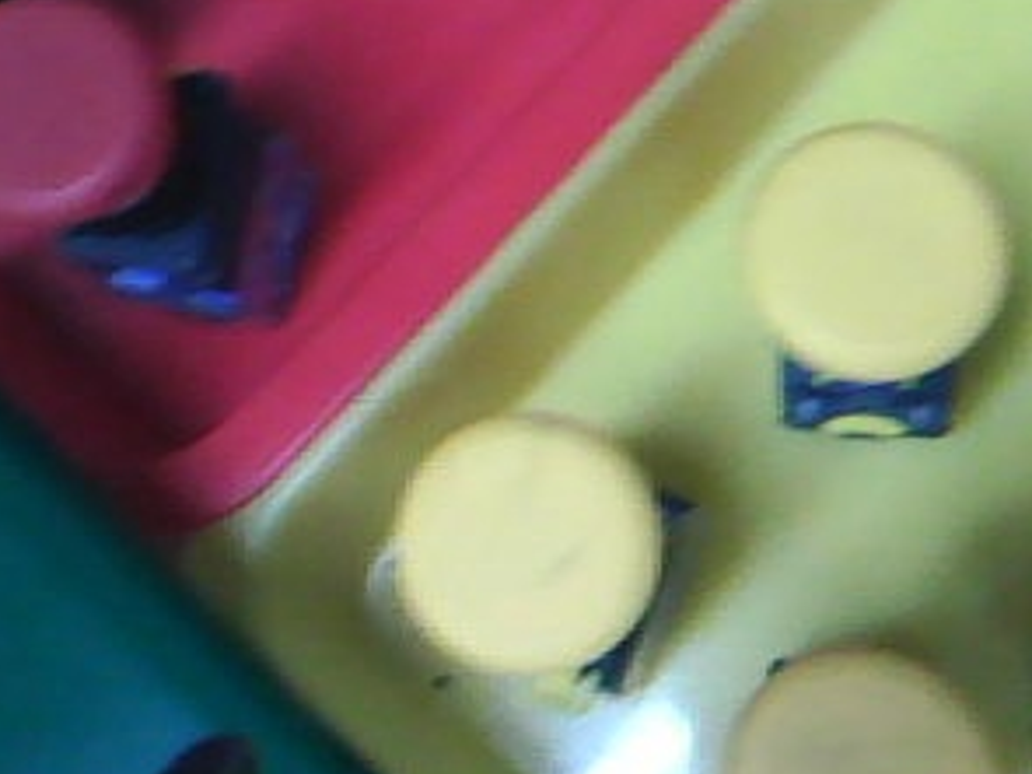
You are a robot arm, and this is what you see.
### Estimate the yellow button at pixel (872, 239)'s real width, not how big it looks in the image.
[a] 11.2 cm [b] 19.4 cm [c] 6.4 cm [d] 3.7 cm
[d] 3.7 cm

